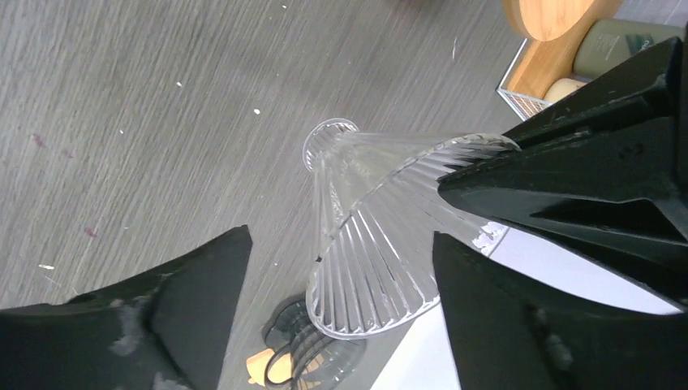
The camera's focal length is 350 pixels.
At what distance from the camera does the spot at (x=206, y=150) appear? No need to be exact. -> Roughly 28 centimetres.
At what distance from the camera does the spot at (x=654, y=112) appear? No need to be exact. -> Roughly 9 centimetres.
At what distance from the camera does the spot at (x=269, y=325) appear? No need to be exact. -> Roughly 43 centimetres.
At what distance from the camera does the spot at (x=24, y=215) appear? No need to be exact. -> Roughly 22 centimetres.
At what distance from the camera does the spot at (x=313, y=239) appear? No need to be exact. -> Roughly 40 centimetres.
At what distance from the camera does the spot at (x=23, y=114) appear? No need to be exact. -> Roughly 20 centimetres.
